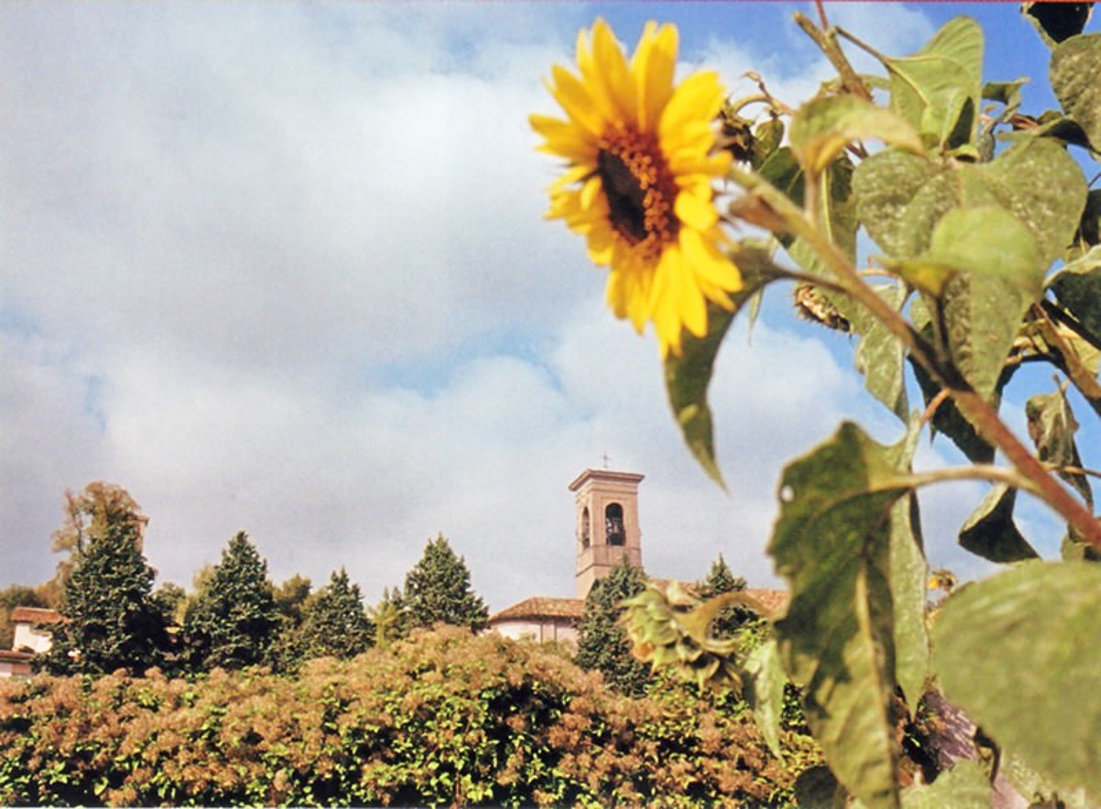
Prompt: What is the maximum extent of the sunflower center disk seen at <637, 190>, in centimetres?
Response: I make the sunflower center disk seen at <637, 190> about 6.4 centimetres.

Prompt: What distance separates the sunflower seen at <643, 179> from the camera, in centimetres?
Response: 72.3 centimetres from the camera.

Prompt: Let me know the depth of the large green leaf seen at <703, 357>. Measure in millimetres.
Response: About 729 millimetres.

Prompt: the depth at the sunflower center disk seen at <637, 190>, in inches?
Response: I'd say 28.9 inches.

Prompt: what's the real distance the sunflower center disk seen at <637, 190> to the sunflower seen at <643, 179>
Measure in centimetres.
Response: Approximately 1.3 centimetres.

